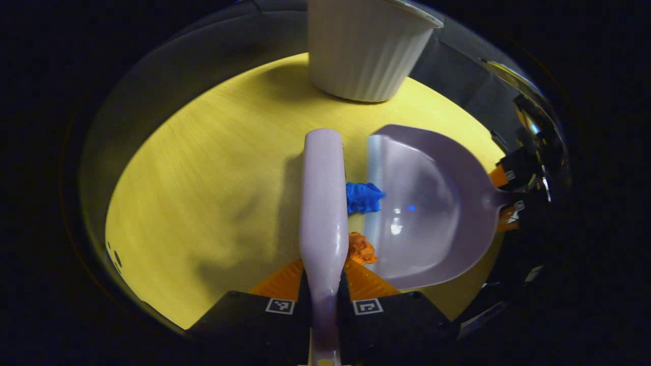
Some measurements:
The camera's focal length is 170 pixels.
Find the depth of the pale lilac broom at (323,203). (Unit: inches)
approx. 4.5 inches
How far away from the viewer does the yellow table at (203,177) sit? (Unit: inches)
approx. 6.3 inches
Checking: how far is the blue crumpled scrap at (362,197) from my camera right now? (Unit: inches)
approx. 5.7 inches
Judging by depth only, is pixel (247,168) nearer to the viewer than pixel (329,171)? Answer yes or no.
no
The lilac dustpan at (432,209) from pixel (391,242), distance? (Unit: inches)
approx. 2.6 inches
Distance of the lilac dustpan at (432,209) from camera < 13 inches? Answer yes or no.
yes
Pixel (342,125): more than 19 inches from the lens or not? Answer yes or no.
no
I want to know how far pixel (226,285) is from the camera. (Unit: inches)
approx. 4.7 inches
